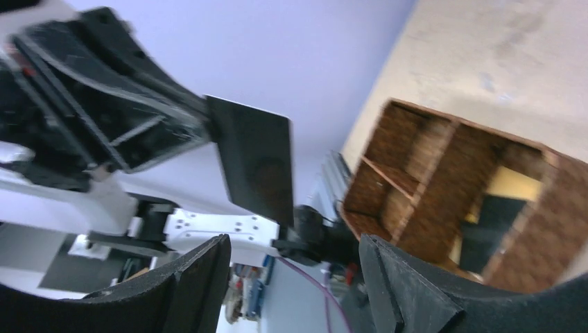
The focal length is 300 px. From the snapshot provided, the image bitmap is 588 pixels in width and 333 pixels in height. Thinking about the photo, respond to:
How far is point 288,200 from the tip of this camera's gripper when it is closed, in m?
0.040

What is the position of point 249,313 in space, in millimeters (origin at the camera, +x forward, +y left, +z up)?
(1035, 170, -495)

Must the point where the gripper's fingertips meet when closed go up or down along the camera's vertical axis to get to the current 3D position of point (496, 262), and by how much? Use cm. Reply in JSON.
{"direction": "down", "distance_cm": 3.4}

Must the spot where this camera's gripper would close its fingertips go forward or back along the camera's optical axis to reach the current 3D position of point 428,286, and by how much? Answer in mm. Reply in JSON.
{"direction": "back", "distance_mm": 70}

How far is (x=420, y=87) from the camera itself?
501 mm

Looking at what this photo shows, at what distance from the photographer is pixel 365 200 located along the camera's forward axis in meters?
0.487

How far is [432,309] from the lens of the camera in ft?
0.231

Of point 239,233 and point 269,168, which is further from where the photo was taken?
point 239,233

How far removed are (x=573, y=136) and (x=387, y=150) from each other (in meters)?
0.225

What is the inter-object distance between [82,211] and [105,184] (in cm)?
6.3

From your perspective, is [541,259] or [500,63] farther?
[500,63]

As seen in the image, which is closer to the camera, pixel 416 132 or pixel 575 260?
pixel 575 260

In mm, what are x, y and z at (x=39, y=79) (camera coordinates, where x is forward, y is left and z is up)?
(183, 160, 56)

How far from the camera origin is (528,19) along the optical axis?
343mm

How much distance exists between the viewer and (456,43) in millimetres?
445

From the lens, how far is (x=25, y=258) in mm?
2746

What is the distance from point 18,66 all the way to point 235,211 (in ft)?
2.248

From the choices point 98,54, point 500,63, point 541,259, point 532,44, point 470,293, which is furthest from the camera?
point 500,63

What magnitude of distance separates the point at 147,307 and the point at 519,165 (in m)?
0.351

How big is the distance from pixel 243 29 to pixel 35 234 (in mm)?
3362

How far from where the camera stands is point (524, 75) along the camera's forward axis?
0.327 meters

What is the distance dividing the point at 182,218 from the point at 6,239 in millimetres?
3386

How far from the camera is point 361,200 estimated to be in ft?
1.590

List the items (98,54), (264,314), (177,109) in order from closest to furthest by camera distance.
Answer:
(177,109) < (98,54) < (264,314)

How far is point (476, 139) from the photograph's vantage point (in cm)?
30.7

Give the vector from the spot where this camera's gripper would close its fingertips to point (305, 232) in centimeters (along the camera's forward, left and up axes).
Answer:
(33.8, -1.2, -6.3)

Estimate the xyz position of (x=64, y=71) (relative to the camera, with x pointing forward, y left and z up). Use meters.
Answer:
(0.175, 0.138, 0.058)
